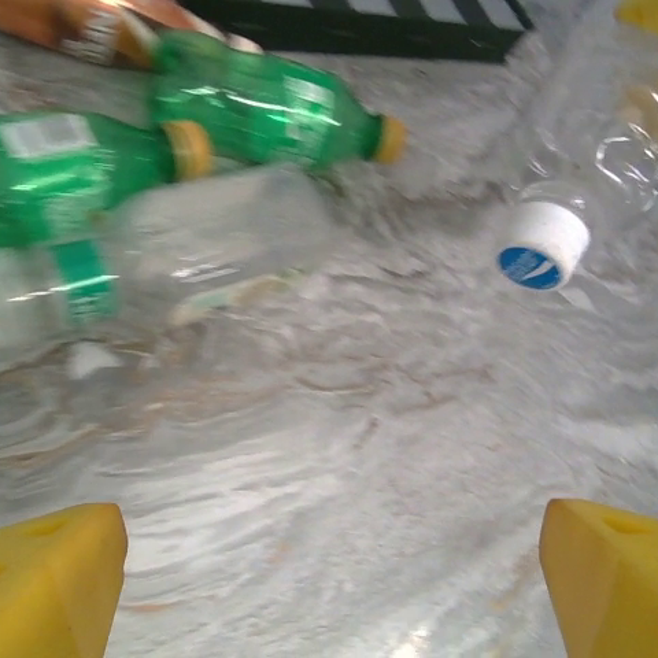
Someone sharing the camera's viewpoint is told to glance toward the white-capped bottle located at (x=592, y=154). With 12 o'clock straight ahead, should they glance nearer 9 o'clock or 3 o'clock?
3 o'clock

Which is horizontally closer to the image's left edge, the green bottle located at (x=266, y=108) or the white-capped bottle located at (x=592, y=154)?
the green bottle

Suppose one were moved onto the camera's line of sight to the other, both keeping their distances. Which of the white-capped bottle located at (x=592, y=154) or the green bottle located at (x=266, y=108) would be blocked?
the green bottle

